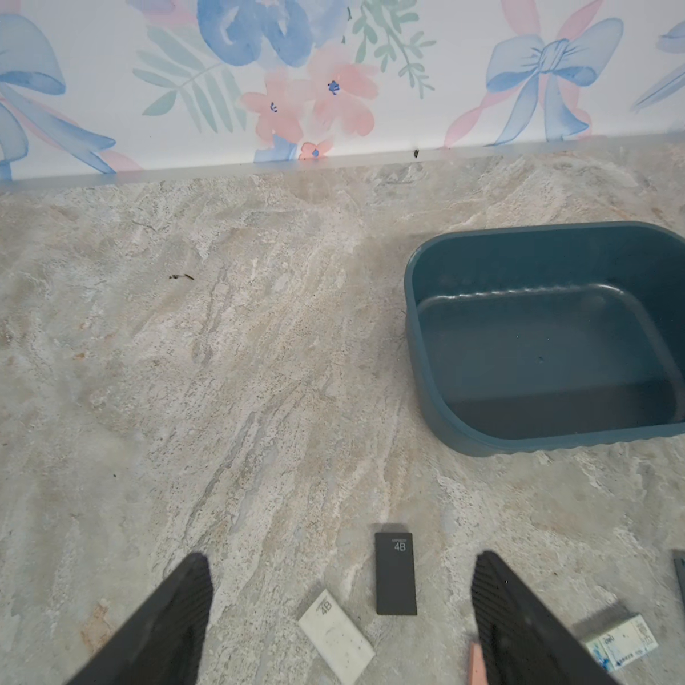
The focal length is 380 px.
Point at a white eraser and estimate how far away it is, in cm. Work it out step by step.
Position in the image: (337, 636)
Opposite edges: (318, 652), (354, 625)
Apparent size = sqrt((354 - 318)**2 + (652 - 625)**2) = 45 px
Actual size ~ 2.6 cm
Distance from the camera = focal length * actual size / apparent size = 380 * 2.6 / 45 = 22.0 cm
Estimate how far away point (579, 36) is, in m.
0.40
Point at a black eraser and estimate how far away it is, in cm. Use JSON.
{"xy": [395, 572], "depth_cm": 24.6}
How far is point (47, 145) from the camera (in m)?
0.41
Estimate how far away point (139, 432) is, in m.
0.29
